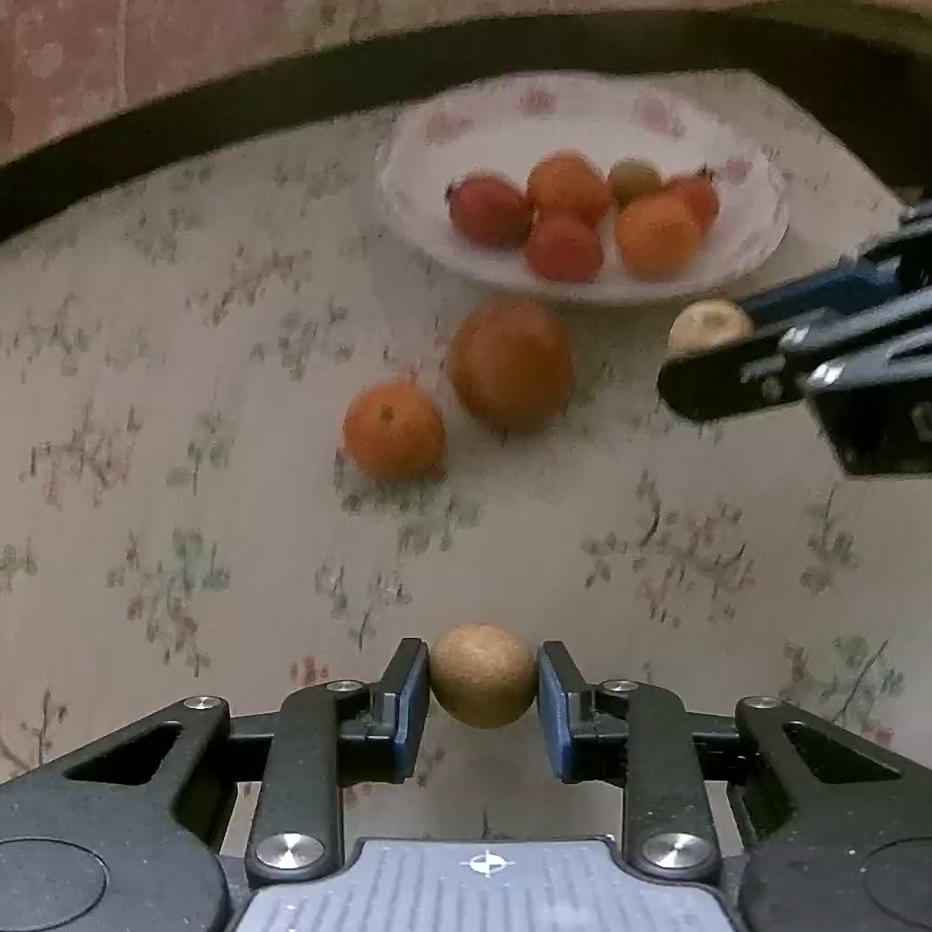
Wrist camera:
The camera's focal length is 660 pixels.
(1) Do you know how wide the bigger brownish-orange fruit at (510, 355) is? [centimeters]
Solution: Something like 4.0 centimeters.
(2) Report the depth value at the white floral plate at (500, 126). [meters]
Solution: The camera is 0.299 meters from the white floral plate at (500, 126).
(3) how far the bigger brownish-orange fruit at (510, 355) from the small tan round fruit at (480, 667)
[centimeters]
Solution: About 9.9 centimeters apart.
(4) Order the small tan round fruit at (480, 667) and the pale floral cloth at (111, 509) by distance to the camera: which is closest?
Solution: The small tan round fruit is nearer the lens.
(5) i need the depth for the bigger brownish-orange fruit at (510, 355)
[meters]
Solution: 0.199 meters or so.
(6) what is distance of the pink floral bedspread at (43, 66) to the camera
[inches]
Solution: 9.4 inches or so.
